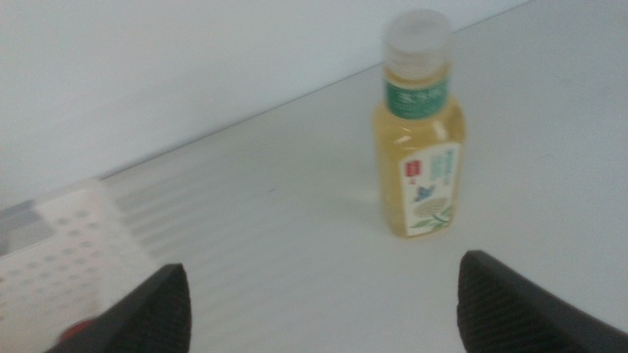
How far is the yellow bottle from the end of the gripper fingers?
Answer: 7.7 inches
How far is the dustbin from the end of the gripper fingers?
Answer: 13.1 inches
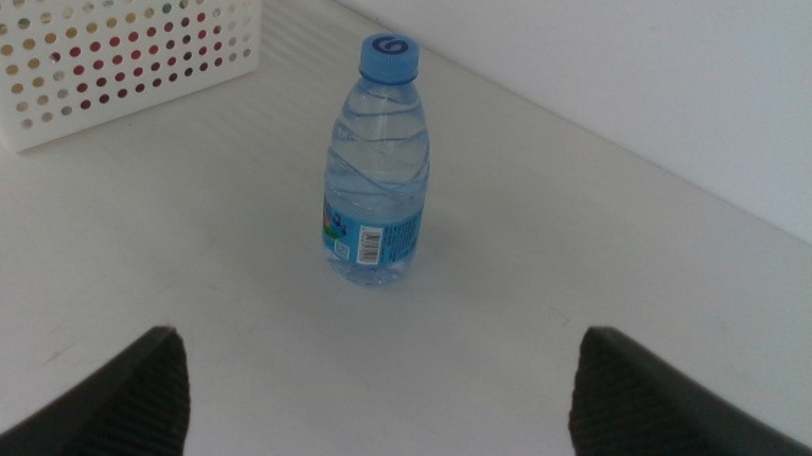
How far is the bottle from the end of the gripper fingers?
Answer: 10.1 inches
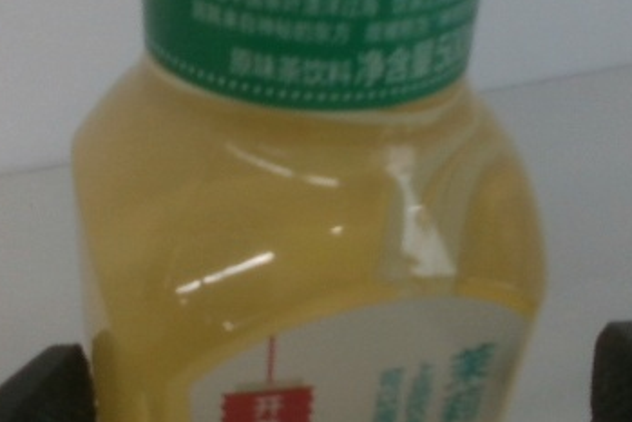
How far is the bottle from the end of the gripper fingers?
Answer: 8.4 inches
